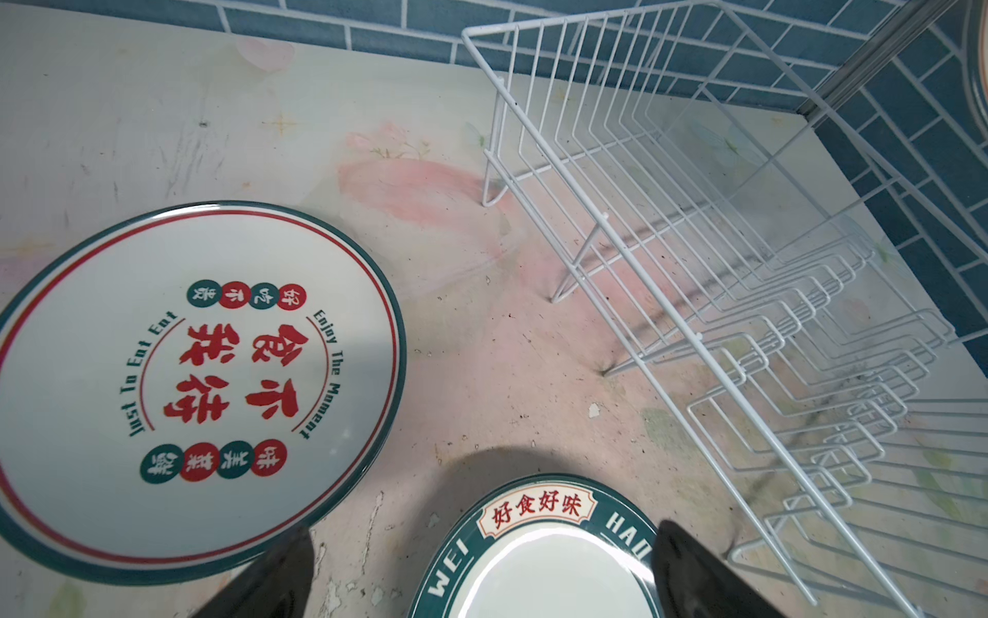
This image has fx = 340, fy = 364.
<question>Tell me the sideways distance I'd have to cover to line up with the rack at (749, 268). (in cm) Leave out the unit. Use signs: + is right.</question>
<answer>30.8</answer>
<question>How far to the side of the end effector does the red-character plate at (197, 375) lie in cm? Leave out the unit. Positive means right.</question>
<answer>-16.2</answer>
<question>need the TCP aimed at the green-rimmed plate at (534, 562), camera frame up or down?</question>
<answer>down</answer>
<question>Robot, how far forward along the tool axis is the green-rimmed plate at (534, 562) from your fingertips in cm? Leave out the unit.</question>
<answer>8.0</answer>
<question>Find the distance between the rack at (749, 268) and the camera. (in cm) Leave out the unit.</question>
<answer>39.0</answer>
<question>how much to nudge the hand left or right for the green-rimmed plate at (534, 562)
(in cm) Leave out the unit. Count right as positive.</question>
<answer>3.7</answer>
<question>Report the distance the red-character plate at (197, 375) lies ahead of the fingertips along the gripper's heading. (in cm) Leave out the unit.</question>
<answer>11.1</answer>
